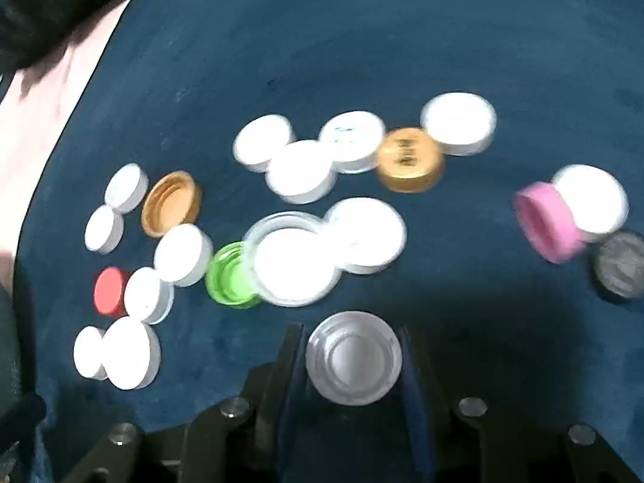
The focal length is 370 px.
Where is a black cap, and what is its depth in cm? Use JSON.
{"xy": [623, 263], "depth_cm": 11.3}
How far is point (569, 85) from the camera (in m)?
0.156
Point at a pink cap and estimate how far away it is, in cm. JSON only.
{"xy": [543, 221], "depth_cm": 12.4}
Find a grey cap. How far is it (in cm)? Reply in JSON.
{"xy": [354, 356], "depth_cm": 11.4}
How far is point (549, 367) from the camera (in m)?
0.121
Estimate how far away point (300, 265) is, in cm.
15.5
